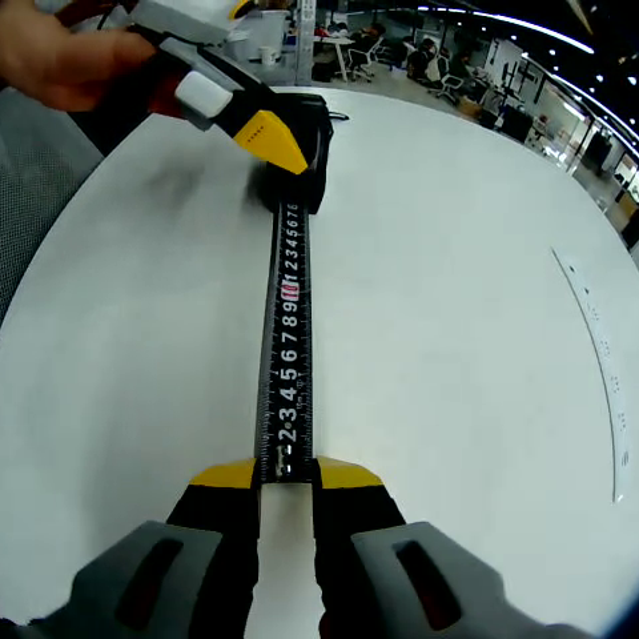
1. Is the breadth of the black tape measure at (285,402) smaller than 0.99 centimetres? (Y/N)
N
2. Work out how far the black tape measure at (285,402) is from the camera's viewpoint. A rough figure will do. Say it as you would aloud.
twelve centimetres
